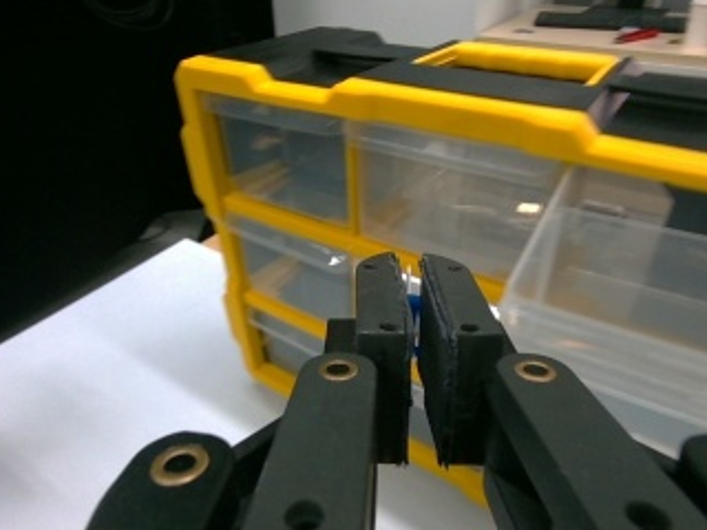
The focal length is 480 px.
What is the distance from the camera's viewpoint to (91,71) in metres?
1.33

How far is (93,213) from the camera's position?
4.850 feet

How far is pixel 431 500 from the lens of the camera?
0.39m

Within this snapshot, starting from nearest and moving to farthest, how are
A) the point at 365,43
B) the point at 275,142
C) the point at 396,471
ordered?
1. the point at 275,142
2. the point at 365,43
3. the point at 396,471

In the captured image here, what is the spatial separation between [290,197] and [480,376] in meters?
0.28

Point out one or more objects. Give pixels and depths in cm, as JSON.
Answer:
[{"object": "open drawer", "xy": [677, 299], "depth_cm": 18.5}]

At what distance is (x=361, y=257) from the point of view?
0.32 meters

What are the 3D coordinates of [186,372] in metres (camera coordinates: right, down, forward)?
(-0.176, 0.114, 0.514)

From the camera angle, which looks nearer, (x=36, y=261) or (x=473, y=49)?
(x=473, y=49)

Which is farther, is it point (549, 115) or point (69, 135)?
point (69, 135)

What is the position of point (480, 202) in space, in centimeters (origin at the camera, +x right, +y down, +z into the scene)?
(6.6, -3.3, 24.8)

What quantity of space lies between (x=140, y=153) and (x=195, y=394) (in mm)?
1261

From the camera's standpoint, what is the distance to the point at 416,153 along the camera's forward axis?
24.2 cm

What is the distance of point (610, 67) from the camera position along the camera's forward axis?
279 mm

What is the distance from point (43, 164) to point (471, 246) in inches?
55.09

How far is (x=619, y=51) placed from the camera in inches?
45.12

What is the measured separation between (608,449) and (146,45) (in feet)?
5.40

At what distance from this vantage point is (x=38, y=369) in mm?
526
